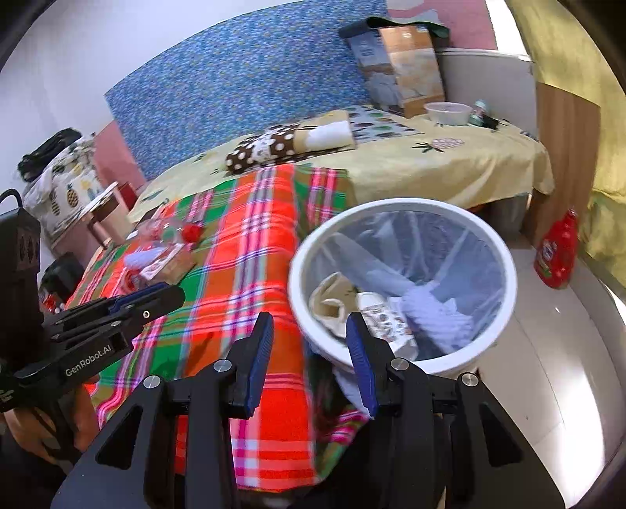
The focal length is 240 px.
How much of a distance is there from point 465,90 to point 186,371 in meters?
1.42

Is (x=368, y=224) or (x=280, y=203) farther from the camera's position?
(x=280, y=203)

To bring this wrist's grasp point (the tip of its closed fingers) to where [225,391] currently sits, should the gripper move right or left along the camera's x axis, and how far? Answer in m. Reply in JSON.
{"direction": "left", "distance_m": 0.027}

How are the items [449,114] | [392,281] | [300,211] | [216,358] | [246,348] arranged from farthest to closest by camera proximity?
[449,114], [300,211], [392,281], [216,358], [246,348]

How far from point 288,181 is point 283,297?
1.036 feet

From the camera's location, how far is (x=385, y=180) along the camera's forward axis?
0.58 m

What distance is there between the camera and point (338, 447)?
16.5 cm

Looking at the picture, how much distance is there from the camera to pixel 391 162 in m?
0.59

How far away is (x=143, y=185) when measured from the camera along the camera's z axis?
4.572ft

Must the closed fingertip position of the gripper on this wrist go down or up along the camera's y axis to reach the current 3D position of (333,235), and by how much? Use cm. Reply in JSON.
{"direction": "up", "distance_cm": 6.9}

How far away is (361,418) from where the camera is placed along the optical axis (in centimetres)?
20.0

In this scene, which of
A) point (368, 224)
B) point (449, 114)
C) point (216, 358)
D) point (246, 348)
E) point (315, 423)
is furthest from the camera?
point (449, 114)

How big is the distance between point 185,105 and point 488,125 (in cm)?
163.7

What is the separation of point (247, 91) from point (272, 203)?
1238 mm

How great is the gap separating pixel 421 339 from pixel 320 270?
5.60 inches

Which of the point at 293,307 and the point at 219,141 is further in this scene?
the point at 219,141

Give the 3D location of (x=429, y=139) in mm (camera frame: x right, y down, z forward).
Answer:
(419, -409, 672)

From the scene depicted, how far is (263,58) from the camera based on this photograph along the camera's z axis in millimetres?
1035

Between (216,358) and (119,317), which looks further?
(216,358)

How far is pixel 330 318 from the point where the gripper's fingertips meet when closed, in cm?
11.7

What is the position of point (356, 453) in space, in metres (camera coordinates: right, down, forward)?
(0.046, 0.176, 0.164)

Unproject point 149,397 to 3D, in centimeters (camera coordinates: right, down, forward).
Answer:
(-4.9, 4.3, 5.5)

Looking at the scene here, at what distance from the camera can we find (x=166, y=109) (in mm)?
1135

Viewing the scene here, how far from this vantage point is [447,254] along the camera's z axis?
299 mm

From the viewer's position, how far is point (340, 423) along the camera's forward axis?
19.6 centimetres

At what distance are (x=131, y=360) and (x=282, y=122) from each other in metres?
1.47

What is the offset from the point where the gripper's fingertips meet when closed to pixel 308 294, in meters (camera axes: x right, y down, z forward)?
(0.001, -0.001, 0.118)
